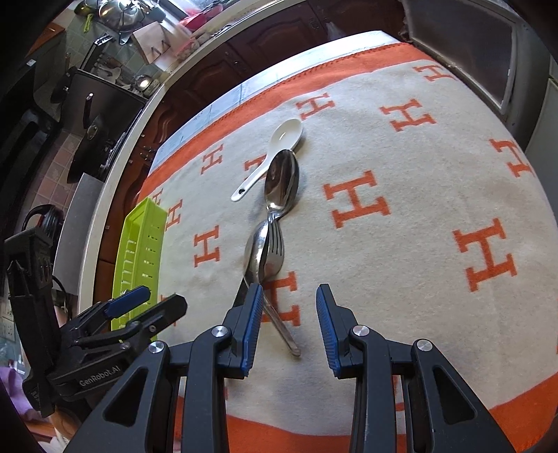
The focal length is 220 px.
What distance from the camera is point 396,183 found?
15.6 centimetres

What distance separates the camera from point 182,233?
0.282m

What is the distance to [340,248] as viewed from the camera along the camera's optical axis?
165mm

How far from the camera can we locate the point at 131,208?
20.99 inches

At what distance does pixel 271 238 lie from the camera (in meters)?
0.182

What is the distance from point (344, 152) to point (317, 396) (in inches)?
8.49

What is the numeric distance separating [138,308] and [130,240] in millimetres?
180

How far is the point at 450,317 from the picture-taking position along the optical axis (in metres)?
0.107

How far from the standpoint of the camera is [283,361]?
0.512 ft

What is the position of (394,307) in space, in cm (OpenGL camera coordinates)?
(7.3, -4.7, -13.0)

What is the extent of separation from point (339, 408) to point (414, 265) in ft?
0.395

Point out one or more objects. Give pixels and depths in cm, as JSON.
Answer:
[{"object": "fork", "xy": [274, 244], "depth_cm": 18.2}]

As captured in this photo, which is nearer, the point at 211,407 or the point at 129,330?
the point at 211,407

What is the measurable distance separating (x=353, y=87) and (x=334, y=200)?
0.553ft

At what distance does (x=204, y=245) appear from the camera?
247 millimetres

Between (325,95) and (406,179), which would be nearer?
(406,179)

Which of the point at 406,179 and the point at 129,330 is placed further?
the point at 406,179

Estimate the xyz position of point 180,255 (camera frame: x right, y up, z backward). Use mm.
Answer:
(-150, -22, -269)
